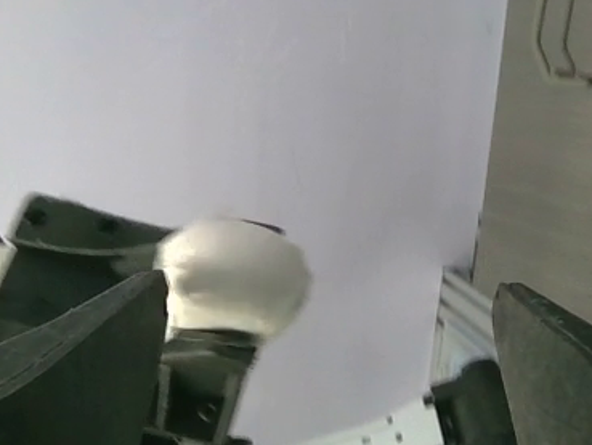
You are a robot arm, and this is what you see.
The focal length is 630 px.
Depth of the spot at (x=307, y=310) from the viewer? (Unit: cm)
81 cm

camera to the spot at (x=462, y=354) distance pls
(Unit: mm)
791 mm

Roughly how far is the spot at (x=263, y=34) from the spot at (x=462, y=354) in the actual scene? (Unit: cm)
46 cm

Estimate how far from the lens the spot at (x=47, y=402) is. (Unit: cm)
9 cm

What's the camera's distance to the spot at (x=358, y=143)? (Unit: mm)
775 mm

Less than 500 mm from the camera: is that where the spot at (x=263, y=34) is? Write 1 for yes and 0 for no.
0

